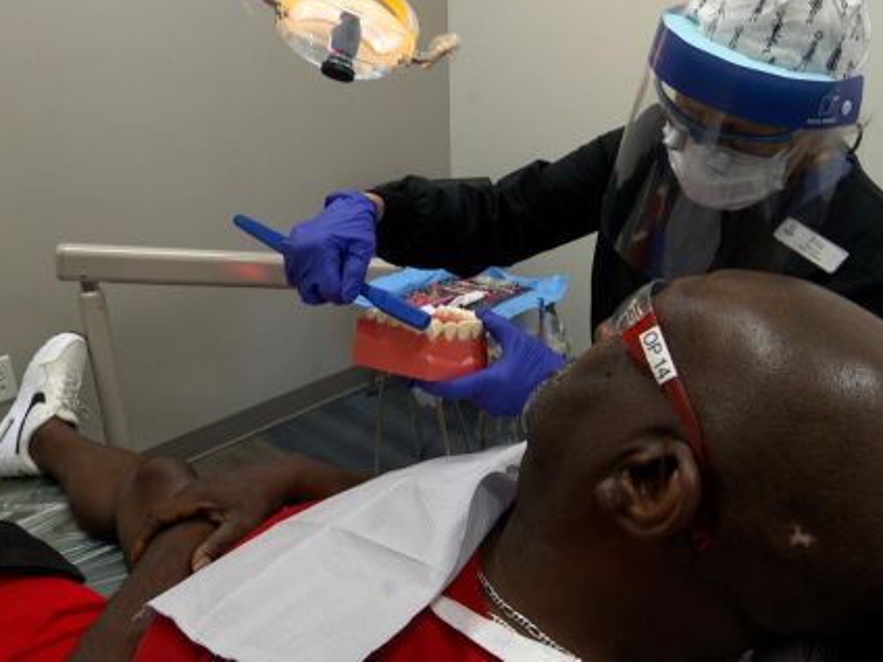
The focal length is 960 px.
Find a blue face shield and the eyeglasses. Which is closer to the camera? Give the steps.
Blue face shield: at (723, 157), depth: about 90.3 cm
Eyeglasses: at (667, 379), depth: about 65.2 cm
Comparison: 65.2 < 90.3
Closer: eyeglasses
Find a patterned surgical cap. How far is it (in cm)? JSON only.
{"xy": [786, 11], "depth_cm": 83.2}
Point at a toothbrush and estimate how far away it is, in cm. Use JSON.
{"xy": [367, 290], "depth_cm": 108.2}
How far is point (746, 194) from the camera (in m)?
0.923
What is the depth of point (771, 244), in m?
0.912
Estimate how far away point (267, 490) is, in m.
0.975
